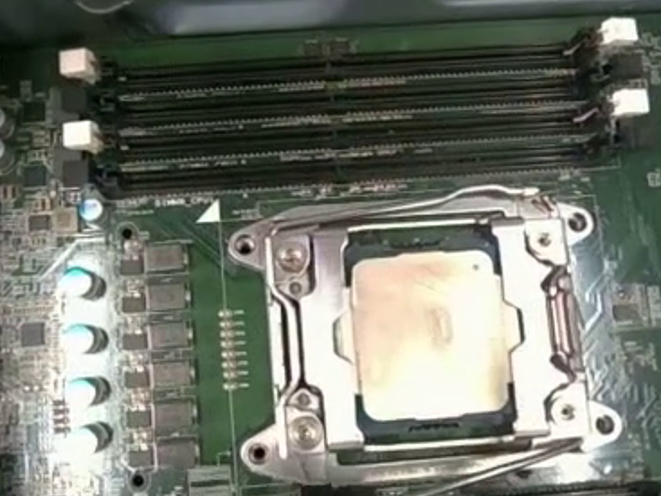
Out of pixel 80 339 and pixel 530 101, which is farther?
pixel 530 101

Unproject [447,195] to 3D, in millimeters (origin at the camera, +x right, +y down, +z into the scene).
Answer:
(33, -15, 203)

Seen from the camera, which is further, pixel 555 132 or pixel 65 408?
pixel 555 132

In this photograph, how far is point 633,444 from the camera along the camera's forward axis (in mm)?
198

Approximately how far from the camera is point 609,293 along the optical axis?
20.4cm

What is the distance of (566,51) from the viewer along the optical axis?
21.0cm

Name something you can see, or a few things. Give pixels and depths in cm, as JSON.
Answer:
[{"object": "flat square pale beige-silver chip", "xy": [429, 336], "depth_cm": 19.0}]

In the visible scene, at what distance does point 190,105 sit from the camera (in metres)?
0.199

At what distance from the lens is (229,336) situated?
7.58 inches

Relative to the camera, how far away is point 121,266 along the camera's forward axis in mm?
193

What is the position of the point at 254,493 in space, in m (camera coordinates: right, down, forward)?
(-0.020, 0.065, 0.188)

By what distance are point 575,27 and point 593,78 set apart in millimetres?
22

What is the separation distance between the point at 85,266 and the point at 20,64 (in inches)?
2.45

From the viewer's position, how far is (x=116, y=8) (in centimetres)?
18.8

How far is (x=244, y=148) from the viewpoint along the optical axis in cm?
19.9

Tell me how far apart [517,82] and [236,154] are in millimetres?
83

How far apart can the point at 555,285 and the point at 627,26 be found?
73 millimetres
